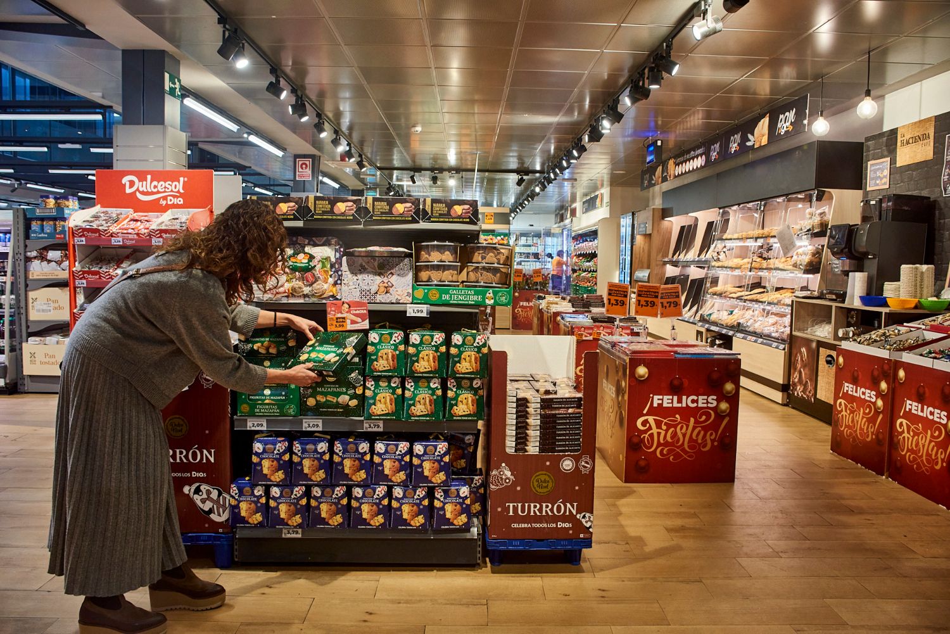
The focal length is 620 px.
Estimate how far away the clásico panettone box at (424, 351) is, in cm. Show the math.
Edge pixels: (426, 330), (426, 376)
Real size ≈ 21.9 cm
Size in pixels = 376 − 330 = 46 px
Depth = focal length × real size ÷ size in pixels = 620 × 21.9 ÷ 46 = 295.2 cm
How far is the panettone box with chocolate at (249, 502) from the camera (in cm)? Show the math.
Edge pixels: (245, 478), (245, 526)
Real size ≈ 22.5 cm
Size in pixels = 526 − 478 = 48 px
Depth = focal length × real size ÷ size in pixels = 620 × 22.5 ÷ 48 = 290.6 cm
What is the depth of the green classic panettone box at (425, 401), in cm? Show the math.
Edge pixels: (423, 377), (423, 420)
Real size ≈ 20.4 cm
Size in pixels = 420 − 377 = 43 px
Depth = focal length × real size ÷ size in pixels = 620 × 20.4 ÷ 43 = 294.1 cm
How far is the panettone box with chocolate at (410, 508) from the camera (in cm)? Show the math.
Edge pixels: (410, 486), (410, 529)
Real size ≈ 20.2 cm
Size in pixels = 529 − 486 = 43 px
Depth = focal length × real size ÷ size in pixels = 620 × 20.2 ÷ 43 = 291.3 cm
